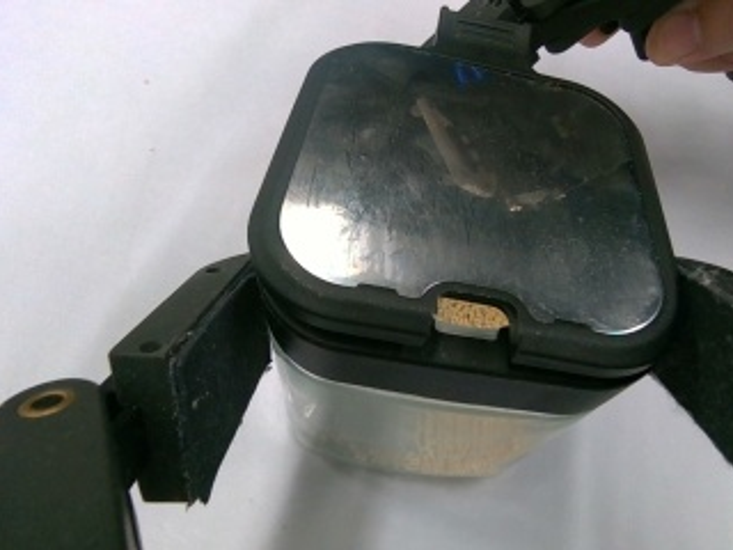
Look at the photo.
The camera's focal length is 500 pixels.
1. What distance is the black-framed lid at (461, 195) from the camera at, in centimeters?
8.3 centimeters
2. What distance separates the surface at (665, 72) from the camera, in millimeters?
268 millimeters
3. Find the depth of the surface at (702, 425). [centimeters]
8.0 centimeters
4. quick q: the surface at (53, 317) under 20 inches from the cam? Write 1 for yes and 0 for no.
1
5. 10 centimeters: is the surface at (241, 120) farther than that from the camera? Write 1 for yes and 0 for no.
1
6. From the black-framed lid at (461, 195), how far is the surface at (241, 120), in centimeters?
16.4 centimeters
